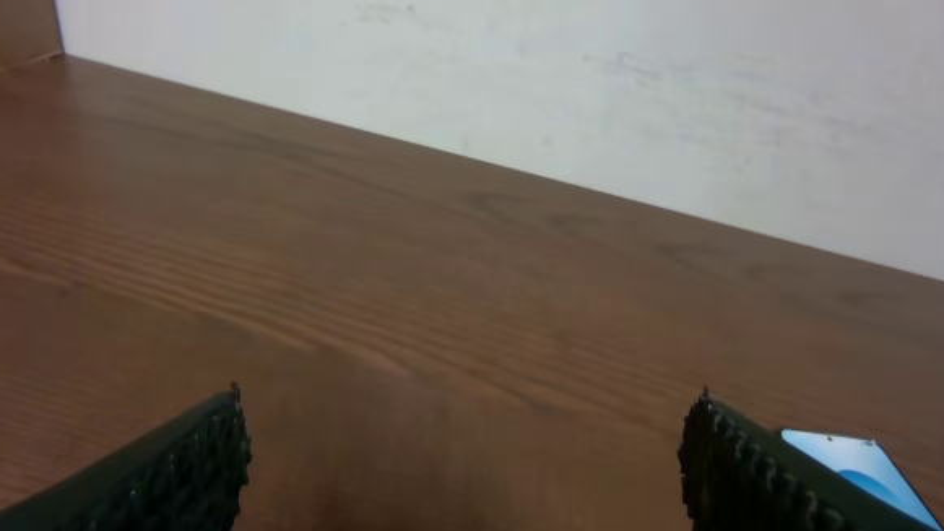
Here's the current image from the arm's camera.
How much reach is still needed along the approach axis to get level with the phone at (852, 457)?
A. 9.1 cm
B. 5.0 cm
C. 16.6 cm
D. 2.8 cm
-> C
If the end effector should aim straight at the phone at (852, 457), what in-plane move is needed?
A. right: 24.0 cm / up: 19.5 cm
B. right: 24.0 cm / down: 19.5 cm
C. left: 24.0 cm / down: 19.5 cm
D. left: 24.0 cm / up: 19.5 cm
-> B
